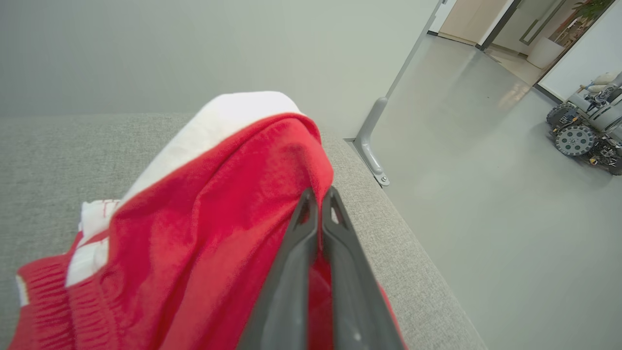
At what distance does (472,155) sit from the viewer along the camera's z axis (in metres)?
1.22

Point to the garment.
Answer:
[204, 219]

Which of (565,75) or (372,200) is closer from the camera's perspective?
(372,200)

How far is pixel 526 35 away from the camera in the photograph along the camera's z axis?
3220mm

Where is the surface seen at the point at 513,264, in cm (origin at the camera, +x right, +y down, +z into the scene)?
(69.4, 30.7, 78.9)

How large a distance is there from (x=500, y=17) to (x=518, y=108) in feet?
6.41

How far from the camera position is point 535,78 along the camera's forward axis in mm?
2971

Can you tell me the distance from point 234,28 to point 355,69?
1.021 feet

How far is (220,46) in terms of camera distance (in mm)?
460

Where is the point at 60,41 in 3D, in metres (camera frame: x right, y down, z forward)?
(-0.403, -0.215, 0.361)

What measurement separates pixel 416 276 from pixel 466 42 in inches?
157.09

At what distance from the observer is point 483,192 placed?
3.379 ft

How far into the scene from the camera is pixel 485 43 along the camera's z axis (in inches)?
126.78

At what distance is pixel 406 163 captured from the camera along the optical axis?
1.00 meters

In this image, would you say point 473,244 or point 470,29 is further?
point 470,29

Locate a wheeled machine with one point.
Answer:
(583, 136)

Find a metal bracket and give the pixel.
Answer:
(369, 152)

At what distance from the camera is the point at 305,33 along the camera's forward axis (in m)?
0.50

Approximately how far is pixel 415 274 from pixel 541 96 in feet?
12.09

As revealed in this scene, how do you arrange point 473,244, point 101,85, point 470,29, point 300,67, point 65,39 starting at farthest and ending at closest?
point 470,29
point 473,244
point 300,67
point 101,85
point 65,39
